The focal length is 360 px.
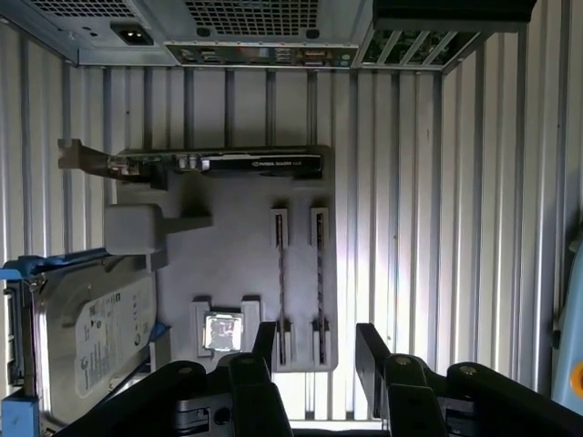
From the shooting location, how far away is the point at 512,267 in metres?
0.347

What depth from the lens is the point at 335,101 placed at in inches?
13.31

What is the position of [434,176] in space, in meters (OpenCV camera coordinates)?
(0.135, -0.044, 0.342)

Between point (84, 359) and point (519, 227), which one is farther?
point (519, 227)

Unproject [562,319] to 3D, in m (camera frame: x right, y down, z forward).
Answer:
(0.252, 0.090, 0.331)

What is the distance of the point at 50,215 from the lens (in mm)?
344

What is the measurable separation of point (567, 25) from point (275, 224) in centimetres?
33.2

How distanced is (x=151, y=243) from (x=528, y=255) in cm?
34.2

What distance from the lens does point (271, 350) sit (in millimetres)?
126

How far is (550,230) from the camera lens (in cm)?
34.6

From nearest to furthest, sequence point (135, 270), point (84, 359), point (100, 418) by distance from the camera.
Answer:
point (100, 418) → point (84, 359) → point (135, 270)

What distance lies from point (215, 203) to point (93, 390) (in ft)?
0.571

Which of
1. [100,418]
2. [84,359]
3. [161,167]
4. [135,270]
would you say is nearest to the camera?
[100,418]

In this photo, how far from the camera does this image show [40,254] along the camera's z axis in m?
0.346

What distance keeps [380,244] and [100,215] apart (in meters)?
0.270

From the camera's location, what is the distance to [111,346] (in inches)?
10.22

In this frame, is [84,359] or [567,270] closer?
[84,359]

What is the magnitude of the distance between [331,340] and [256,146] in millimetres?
199

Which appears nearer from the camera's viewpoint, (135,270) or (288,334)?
(135,270)

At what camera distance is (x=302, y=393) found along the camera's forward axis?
13.83 inches

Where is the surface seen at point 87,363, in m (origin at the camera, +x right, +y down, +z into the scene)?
(-0.133, 0.092, 0.233)

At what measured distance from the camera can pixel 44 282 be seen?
201 mm

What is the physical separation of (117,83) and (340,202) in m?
0.240
